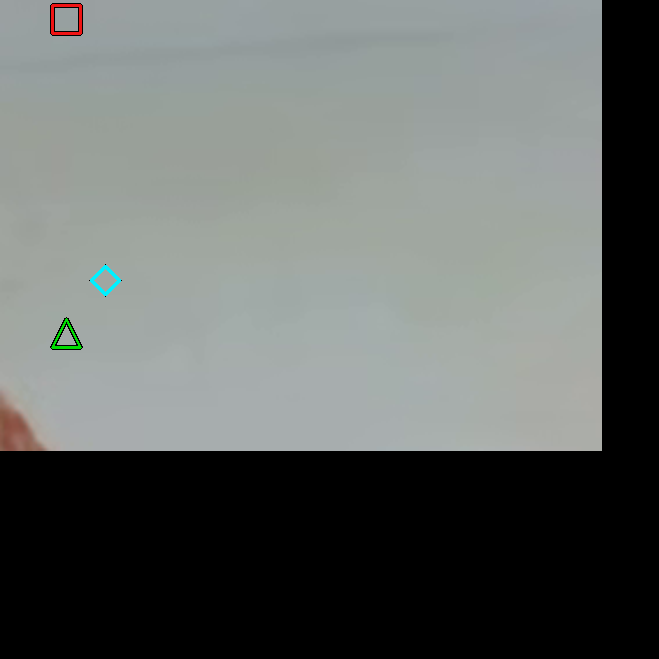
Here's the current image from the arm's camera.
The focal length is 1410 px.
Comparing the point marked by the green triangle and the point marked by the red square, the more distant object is the point marked by the red square.
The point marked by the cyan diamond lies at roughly 489mm from the camera.
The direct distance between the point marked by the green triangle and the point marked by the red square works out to 189mm.
